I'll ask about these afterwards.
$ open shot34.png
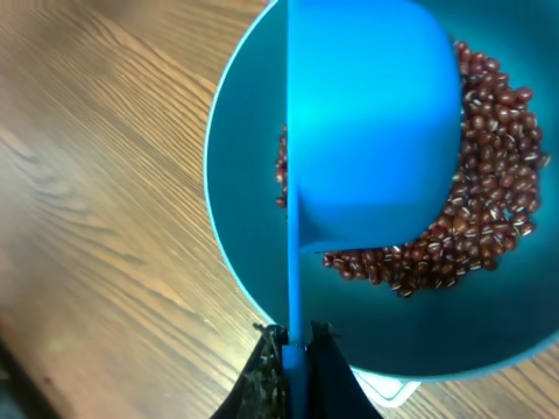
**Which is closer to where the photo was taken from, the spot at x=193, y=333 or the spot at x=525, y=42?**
the spot at x=525, y=42

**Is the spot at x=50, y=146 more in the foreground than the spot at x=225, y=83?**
no

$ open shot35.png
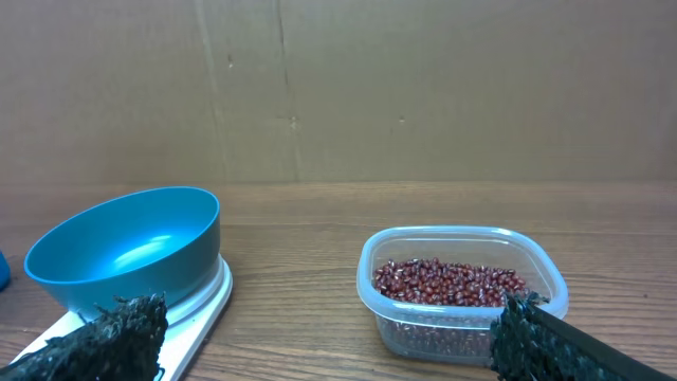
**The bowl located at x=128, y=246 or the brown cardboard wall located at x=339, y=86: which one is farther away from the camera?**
the brown cardboard wall

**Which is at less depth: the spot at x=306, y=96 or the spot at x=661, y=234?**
the spot at x=661, y=234

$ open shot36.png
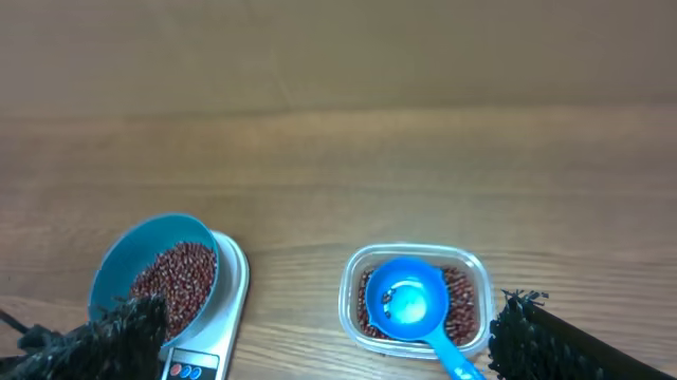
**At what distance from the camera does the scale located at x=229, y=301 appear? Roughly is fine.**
about 447 millimeters

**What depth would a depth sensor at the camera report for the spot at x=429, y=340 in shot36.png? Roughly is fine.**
about 338 millimeters

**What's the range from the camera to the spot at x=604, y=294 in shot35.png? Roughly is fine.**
about 343 millimeters

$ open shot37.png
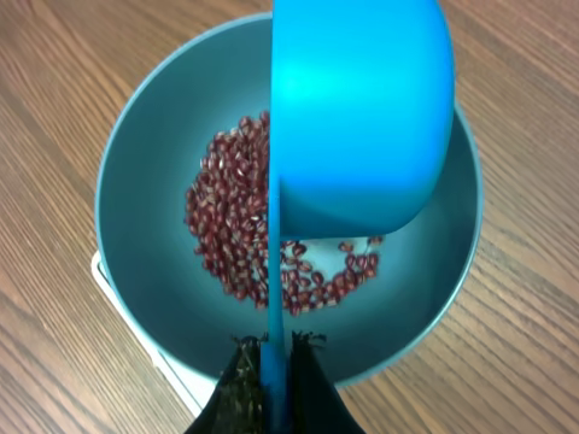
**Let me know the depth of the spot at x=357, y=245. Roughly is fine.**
about 223 millimeters

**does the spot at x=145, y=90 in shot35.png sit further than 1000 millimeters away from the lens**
no

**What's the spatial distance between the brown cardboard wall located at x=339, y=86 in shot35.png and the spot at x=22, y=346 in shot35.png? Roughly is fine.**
about 520 millimeters

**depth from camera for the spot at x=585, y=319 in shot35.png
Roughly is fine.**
about 316 millimeters

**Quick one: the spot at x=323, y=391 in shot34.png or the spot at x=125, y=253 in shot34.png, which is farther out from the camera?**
the spot at x=125, y=253 in shot34.png

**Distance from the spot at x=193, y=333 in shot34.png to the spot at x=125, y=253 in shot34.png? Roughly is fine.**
about 100 millimeters

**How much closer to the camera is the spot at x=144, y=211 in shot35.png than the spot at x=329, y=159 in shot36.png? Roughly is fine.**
167 millimeters

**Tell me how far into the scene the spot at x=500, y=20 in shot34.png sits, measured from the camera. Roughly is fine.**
about 146 millimeters

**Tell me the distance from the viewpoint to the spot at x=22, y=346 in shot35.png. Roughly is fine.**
about 338 millimeters

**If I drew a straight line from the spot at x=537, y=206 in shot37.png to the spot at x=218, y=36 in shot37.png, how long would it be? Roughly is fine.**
about 216 millimeters

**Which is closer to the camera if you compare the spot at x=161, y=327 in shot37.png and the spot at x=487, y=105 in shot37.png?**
the spot at x=161, y=327 in shot37.png

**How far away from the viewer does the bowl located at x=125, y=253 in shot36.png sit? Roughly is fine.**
about 448 millimeters

